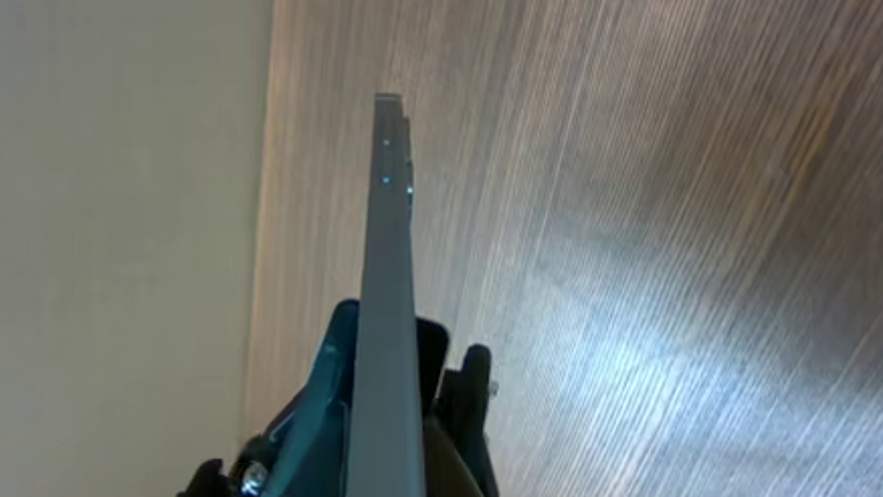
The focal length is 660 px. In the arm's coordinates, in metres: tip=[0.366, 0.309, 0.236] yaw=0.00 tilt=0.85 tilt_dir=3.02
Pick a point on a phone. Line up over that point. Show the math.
Phone: pixel (388, 293)
Spot straight below the gripper: (867, 163)
Gap right in the image ≈ -0.008 m
Gap up in the image ≈ 0.020 m, after correcting for the viewing angle (in raw pixels, the point is below the landing spot)
Image right, in the arm's axes = (cos(yaw), sin(yaw)) = (cos(0.00), sin(0.00)) = (1.000, 0.000)
Image up, in the arm's axes = (-sin(yaw), cos(yaw)) = (0.000, 1.000)
Move = gap right × image right + gap up × image up = -0.008 × (1.000, 0.000) + 0.020 × (0.000, 1.000) = (-0.008, 0.020) m
Target = tip + move = (0.366, 0.309) + (-0.008, 0.020) = (0.358, 0.329) m
Length of the move = √((-0.008)² + 0.020²) = 0.022 m
Lined up already (within 0.02 m)? 0.022 ≥ 0.02, so no
